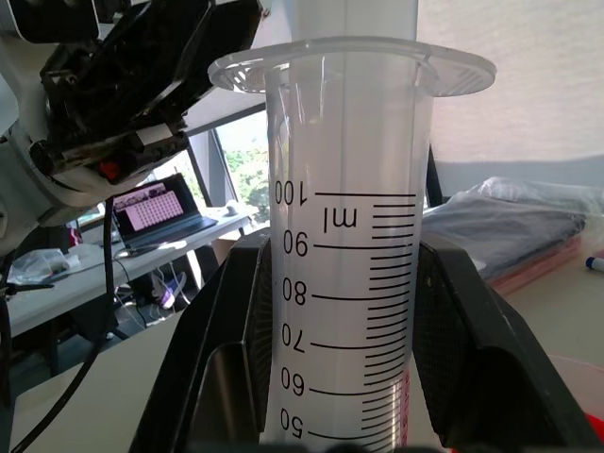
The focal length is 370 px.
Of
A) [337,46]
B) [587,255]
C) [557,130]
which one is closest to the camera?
[337,46]

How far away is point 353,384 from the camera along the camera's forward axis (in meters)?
0.08

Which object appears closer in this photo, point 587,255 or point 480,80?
point 480,80

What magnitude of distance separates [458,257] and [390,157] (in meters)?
0.03

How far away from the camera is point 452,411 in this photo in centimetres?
6.7

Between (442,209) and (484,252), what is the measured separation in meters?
0.14

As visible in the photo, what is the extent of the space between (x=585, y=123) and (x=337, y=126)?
853mm

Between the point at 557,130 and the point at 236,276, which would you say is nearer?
the point at 236,276

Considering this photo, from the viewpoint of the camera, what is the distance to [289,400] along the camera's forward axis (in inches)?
3.28

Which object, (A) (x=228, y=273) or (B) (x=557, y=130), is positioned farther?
(B) (x=557, y=130)

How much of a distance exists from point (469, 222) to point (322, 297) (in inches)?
18.97

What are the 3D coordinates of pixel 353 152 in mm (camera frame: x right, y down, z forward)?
(10, -14, 70)

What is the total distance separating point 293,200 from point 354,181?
0.01 meters

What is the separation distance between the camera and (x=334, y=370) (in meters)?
0.08

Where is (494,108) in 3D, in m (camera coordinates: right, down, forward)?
(0.438, -0.263, 0.822)

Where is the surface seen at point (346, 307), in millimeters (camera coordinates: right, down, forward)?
(10, 16, 75)

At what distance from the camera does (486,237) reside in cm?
45.8

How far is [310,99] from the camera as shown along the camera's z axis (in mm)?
71

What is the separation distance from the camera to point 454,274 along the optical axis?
71 millimetres

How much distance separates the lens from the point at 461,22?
790 mm

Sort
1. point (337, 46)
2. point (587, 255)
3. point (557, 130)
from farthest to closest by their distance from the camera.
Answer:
point (557, 130) → point (587, 255) → point (337, 46)

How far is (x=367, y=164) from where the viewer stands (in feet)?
0.23

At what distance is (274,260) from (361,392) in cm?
3.4
